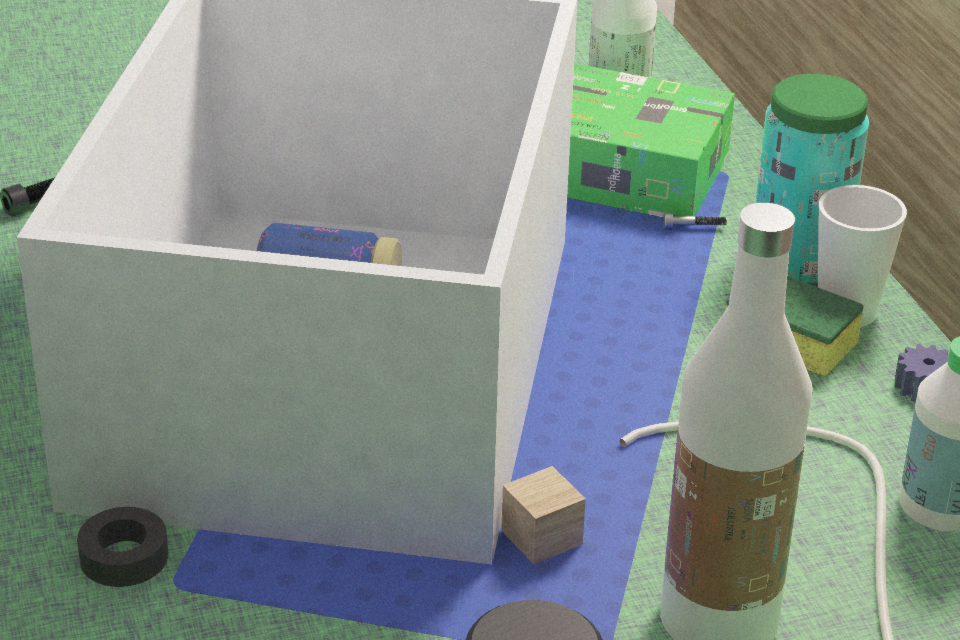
Q1. Depth reading at the jar @ (810,155)?
A1. 1.53 metres

Q2. I'd like the distance from the camera to the bottle @ (739,452).
A2. 1.16 metres

Q3. What's the depth to the spot at pixel (697,592)?
A3. 1.23 metres

